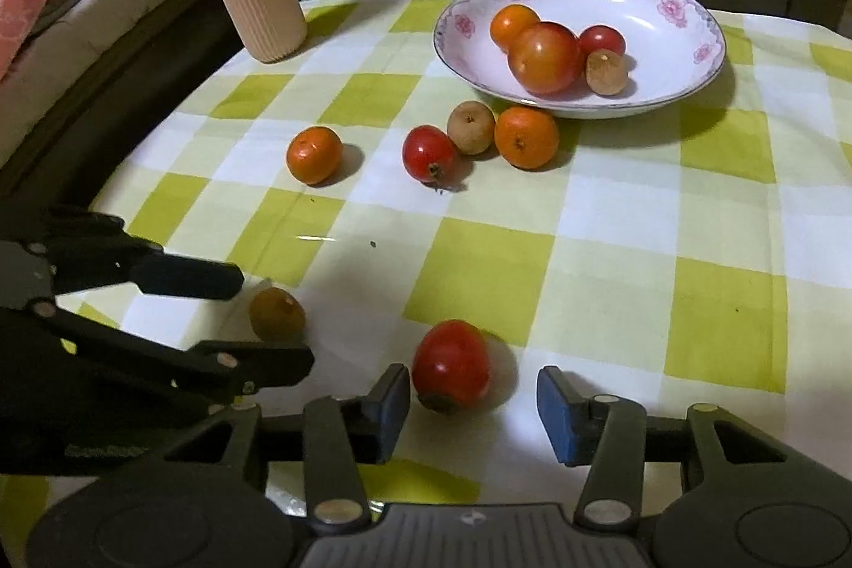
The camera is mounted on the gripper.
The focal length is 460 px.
Comparing how far the red tomato located at (453,374) and the tan fruit located at (473,121) are from the camera, the nearer is the red tomato.
Width-wise, the tan fruit located at (473,121) comes in at 28 millimetres.
The direct distance between the tan fruit located at (473,121) and the bowl located at (674,41) works out to 162 millimetres.
